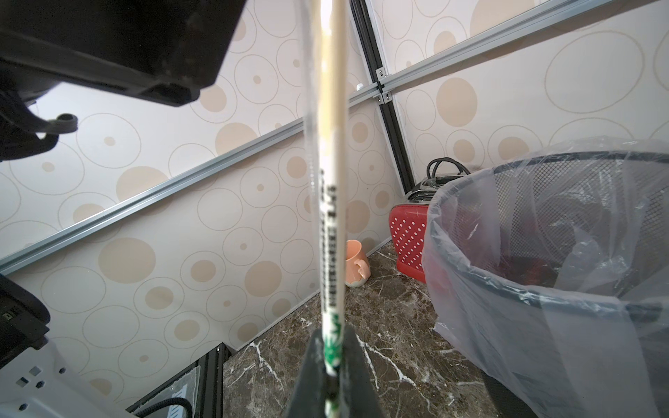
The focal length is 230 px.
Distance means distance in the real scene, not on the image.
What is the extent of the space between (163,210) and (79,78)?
1.892ft

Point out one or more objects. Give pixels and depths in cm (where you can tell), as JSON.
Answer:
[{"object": "packaging", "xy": [328, 260], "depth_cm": 6.2}, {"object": "lined bin", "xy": [579, 202], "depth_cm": 28.9}, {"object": "disposable chopsticks", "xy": [331, 108]}]

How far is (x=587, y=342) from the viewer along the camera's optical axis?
0.502 feet

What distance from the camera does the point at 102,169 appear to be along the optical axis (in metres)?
0.490

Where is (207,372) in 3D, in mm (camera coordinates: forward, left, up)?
(591, 319, -390)

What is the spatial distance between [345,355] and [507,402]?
389mm

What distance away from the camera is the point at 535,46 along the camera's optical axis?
37.7cm

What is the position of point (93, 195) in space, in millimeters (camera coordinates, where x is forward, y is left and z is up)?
(492, 505, 24)

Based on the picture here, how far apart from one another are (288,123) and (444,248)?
0.520 meters

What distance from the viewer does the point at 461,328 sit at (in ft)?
0.901

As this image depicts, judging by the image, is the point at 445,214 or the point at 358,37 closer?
the point at 445,214

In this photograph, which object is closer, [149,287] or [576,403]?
[576,403]

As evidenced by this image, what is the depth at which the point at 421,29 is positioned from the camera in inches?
20.66

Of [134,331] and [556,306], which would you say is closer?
[556,306]

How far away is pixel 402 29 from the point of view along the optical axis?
0.566 metres

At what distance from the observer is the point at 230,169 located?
1.940ft

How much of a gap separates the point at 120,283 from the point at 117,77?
66.5 centimetres

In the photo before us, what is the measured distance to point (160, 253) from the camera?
0.564m
